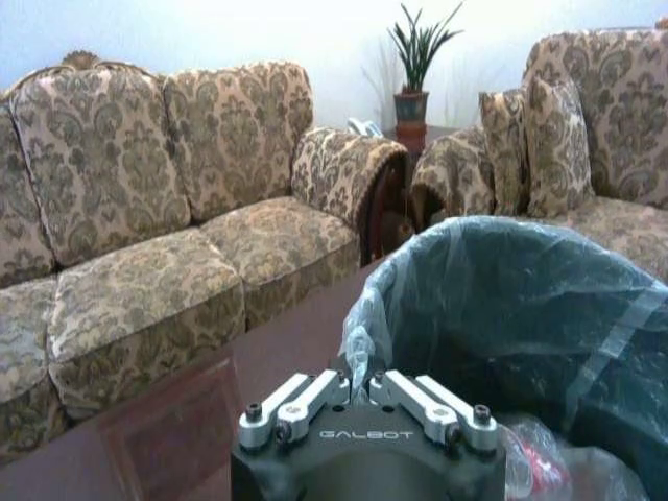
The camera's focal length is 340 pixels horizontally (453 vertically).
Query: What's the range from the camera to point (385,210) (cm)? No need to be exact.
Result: 161 centimeters
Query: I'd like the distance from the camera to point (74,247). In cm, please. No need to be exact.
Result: 139 centimeters
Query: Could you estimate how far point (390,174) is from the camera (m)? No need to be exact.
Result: 1.55 meters
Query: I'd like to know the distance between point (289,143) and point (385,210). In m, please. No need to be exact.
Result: 0.62 meters
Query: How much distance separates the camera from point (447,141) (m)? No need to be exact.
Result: 1.43 meters
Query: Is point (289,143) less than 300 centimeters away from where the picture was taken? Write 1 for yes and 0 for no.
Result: 1
